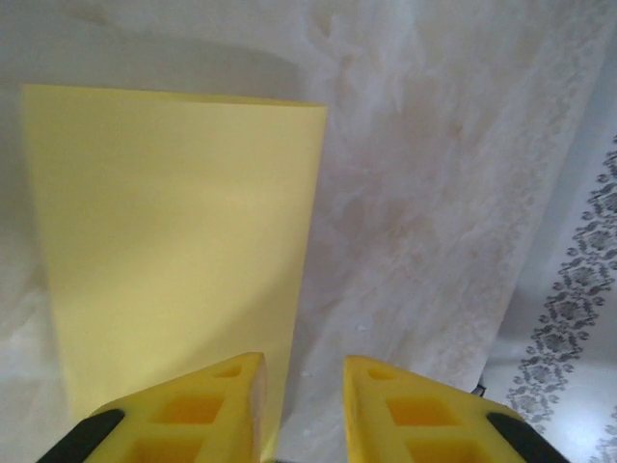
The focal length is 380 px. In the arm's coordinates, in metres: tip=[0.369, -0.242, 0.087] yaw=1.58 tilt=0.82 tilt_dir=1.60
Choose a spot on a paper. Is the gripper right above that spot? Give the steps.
Paper: pixel (174, 222)
Going straight down, the gripper lands at: (178, 282)
Offset right in the image: about 0.001 m
Offset up in the image: about 0.023 m
Image right, in the arm's axes = (cos(yaw), sin(yaw)) = (cos(1.58), sin(1.58)) = (-0.009, 1.000)
Image up, in the arm's axes = (-sin(yaw), cos(yaw)) = (-1.000, -0.009)
Move = offset right * image right + offset up * image up = 0.001 * (-0.009, 1.000) + 0.023 * (-1.000, -0.009) = (-0.023, 0.001) m
Target = tip + move = (0.369, -0.242) + (-0.023, 0.001) = (0.346, -0.241) m
Length of the move = sqrt((-0.023)^2 + 0.001^2) = 0.023 m
Lined up (within 0.02 m)? 0.023 >= 0.02, so no
